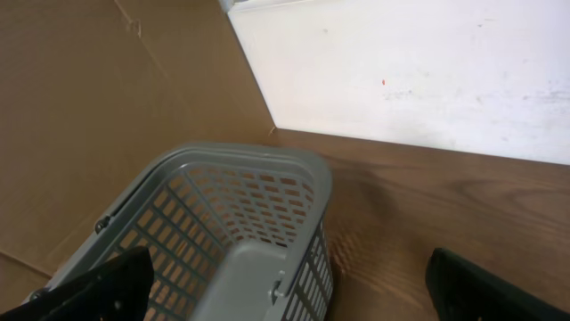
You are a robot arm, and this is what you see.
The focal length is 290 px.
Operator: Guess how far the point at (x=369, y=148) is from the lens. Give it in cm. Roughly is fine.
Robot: 72 centimetres.
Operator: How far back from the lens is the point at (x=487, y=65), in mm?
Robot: 483 millimetres.
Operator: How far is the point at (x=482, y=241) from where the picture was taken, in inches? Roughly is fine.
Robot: 19 inches.
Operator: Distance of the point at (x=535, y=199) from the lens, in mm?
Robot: 508 millimetres.
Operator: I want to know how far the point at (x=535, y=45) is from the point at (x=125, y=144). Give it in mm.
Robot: 692 millimetres.
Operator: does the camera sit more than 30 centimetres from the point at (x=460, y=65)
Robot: Yes.
